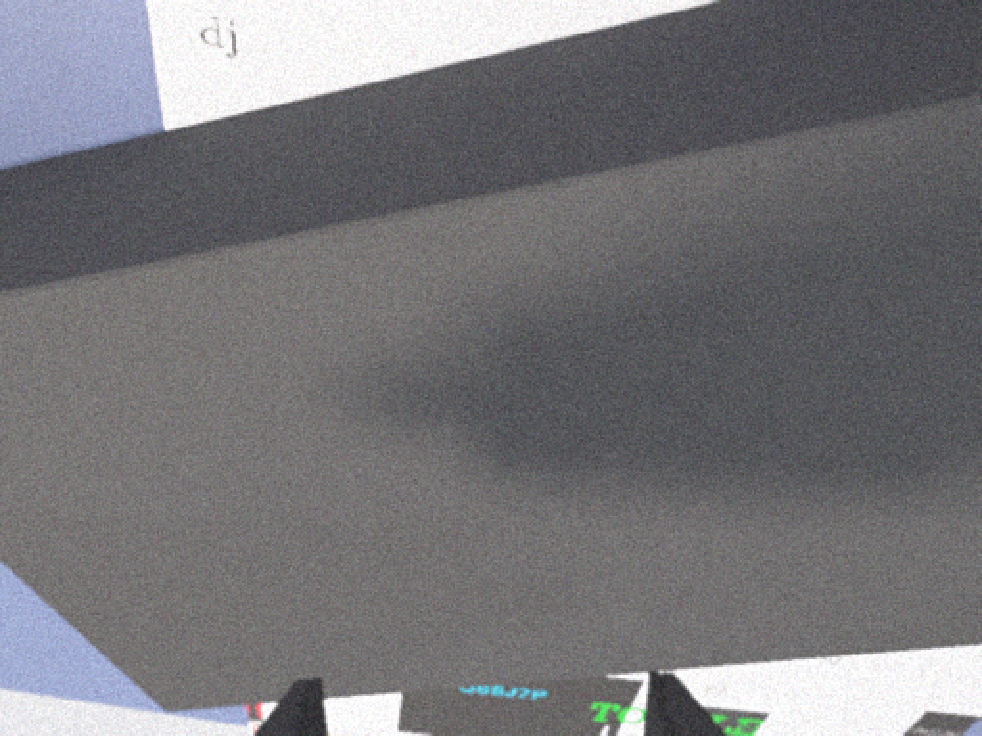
- closest to claw, point (553, 616) or the box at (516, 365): the box
- point (864, 621) lateral displacement relative to the gripper: right by 90 millimeters
- pre-approach end effector alignment for point (954, 14): right by 73 millimeters; up by 93 millimeters
- point (864, 621) range from camera: 213 millimeters
- point (954, 14) ahead of fingertips along the gripper's pointing direction: 51 millimeters
